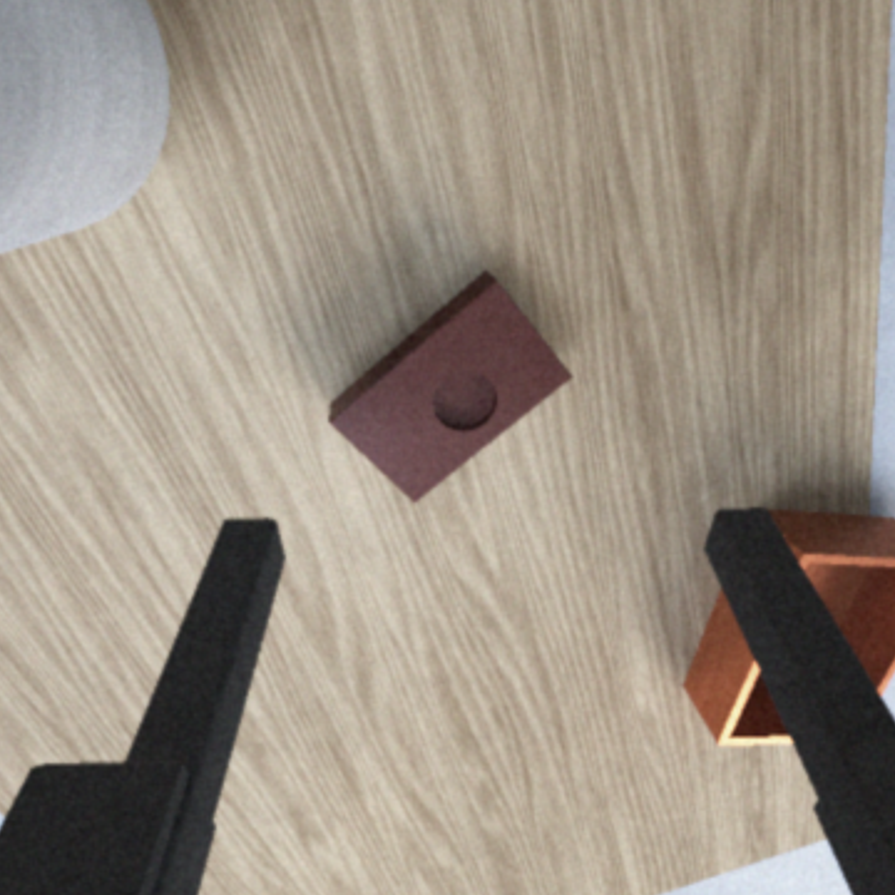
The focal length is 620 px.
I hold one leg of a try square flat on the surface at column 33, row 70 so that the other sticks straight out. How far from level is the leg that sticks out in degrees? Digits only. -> 0
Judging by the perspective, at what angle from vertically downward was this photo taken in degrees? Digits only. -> 27
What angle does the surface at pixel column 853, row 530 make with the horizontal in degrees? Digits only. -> 90
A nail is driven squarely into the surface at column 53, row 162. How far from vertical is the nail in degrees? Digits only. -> 90
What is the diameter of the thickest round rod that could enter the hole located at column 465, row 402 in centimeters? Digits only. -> 2
